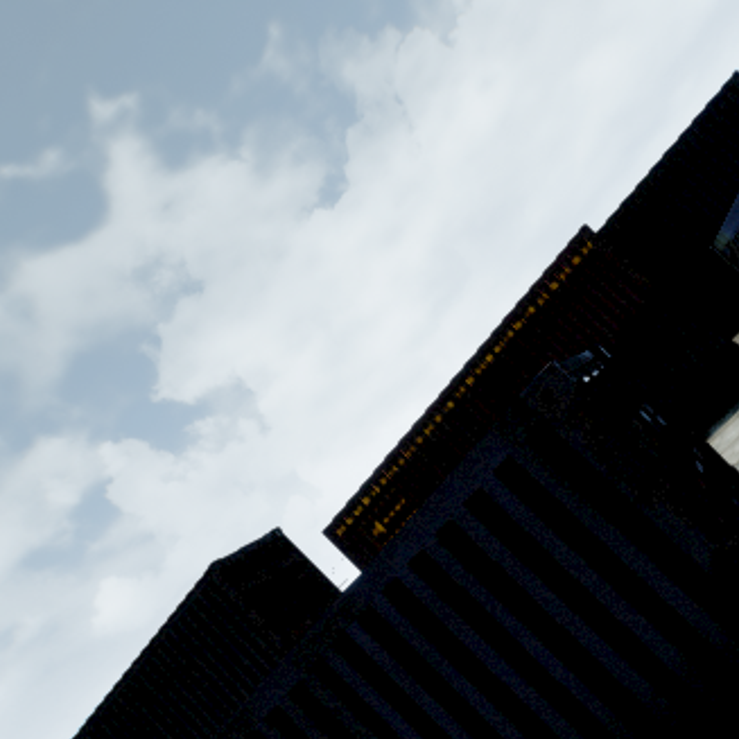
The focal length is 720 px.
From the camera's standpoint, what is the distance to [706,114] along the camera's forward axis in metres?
19.9

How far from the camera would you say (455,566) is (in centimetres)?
464

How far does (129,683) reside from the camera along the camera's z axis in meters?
16.2

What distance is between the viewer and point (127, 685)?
1631cm

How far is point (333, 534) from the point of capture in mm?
22784
